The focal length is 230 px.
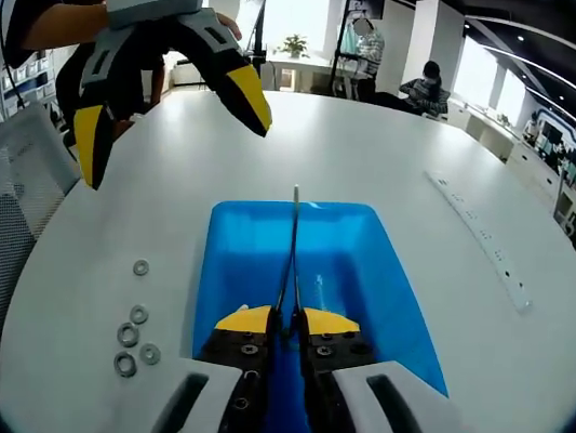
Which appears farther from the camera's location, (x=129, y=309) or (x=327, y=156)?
(x=327, y=156)

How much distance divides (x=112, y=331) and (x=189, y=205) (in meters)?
0.152

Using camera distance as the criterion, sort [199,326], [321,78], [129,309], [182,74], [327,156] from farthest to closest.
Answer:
1. [182,74]
2. [321,78]
3. [327,156]
4. [129,309]
5. [199,326]

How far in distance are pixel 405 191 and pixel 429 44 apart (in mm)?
4031

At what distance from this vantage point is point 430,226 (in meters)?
0.247

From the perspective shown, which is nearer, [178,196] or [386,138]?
[178,196]

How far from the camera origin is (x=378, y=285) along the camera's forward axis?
14.9cm

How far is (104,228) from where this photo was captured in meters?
0.185

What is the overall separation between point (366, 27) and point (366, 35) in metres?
0.079

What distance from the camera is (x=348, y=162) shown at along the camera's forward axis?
1.107 ft

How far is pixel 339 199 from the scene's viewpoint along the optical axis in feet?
0.867

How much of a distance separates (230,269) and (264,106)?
12.4 cm

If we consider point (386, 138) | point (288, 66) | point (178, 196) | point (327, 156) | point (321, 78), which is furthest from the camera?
point (321, 78)

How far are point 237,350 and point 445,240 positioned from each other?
10.47 inches

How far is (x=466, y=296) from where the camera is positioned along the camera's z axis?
0.172m

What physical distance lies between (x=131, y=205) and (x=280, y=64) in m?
2.220

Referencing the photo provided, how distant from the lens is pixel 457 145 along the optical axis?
55.1cm

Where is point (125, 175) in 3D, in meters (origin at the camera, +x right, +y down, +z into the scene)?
(-0.224, -0.053, 0.255)

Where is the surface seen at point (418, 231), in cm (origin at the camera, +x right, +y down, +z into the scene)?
(15.4, 1.9, 23.9)

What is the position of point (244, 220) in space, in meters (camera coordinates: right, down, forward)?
(-0.032, 0.003, 0.165)

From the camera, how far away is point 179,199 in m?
0.234

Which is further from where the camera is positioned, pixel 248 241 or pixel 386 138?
pixel 386 138

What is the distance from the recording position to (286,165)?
1.014 feet
